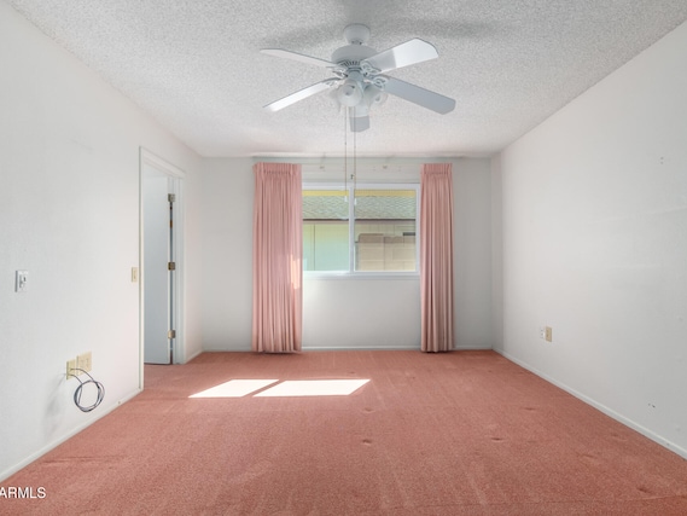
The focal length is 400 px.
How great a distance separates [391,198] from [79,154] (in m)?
3.37

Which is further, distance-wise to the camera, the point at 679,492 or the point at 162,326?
the point at 162,326

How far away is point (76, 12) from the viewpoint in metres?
2.07

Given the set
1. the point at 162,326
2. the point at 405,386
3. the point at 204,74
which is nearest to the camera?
the point at 204,74

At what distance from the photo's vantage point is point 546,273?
3.67 metres

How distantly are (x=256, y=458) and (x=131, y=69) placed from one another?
8.52 feet

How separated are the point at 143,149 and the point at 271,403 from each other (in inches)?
93.6

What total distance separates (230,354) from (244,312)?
1.71 ft

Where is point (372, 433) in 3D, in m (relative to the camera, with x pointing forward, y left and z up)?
(2.50, -0.18, -1.11)

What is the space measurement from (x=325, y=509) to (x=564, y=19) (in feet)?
8.87

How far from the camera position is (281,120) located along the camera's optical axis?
11.7 feet

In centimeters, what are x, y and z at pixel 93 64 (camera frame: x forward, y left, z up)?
(262, 164, 127)

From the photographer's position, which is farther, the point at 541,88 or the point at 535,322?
the point at 535,322

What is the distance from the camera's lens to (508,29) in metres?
2.19

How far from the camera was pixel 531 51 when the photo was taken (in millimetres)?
2409

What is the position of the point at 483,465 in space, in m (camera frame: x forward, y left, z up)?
(2.09, -0.74, -1.10)

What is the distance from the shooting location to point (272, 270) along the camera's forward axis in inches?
185

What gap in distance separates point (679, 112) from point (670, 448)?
1.90m

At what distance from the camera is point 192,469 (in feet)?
6.83

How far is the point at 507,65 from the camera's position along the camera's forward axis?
8.50 feet

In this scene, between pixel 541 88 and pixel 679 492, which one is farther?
pixel 541 88

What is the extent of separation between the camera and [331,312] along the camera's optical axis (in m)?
4.87

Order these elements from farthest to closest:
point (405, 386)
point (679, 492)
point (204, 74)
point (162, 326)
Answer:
point (162, 326) → point (405, 386) → point (204, 74) → point (679, 492)
